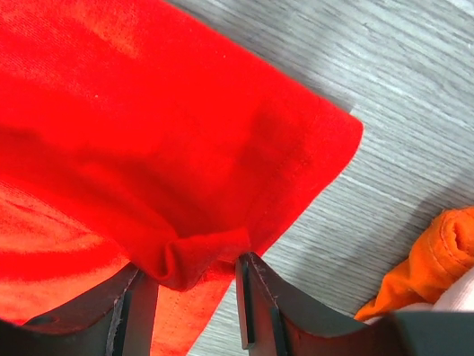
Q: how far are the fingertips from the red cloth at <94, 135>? about 6.4 cm
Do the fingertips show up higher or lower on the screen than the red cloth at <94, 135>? lower
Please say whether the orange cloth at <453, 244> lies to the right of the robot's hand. yes
